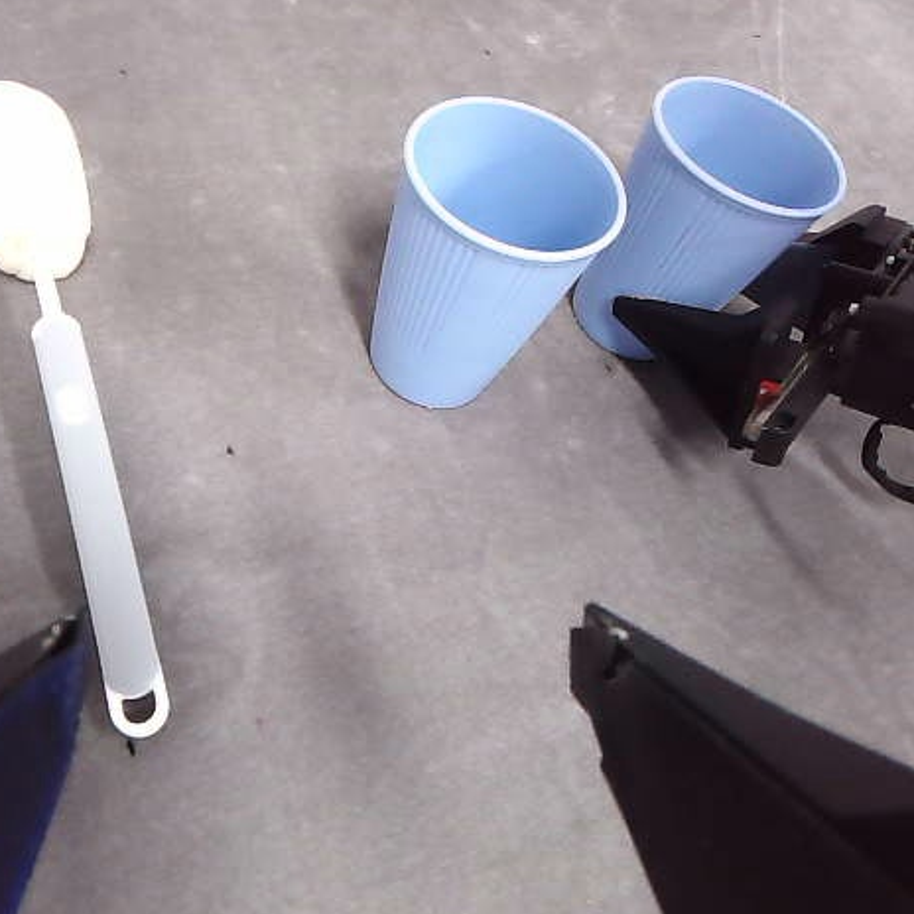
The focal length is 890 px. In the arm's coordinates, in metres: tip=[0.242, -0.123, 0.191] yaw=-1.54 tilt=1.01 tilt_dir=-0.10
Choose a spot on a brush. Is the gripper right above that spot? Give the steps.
Brush: pixel (85, 479)
Spot straight below the gripper: (220, 885)
Offset right in the picture ≈ -0.059 m
Offset up in the picture ≈ 0.123 m
Picture right, in the arm's axes = (cos(yaw), sin(yaw)) = (cos(-1.54), sin(-1.54)) = (0.031, -1.000)
Picture up, in the arm's axes = (-sin(yaw), cos(yaw)) = (1.000, 0.031)
Move = offset right × picture right + offset up × picture up = -0.059 × (0.031, -1.000) + 0.123 × (1.000, 0.031) = (0.121, 0.063) m
New position = tip + move = (0.242, -0.123) + (0.121, 0.063) = (0.363, -0.060) m
Length of the move = √(0.121² + 0.063²) = 0.136 m
Lined up (within 0.02 m)? 0.136 ≥ 0.02, so no
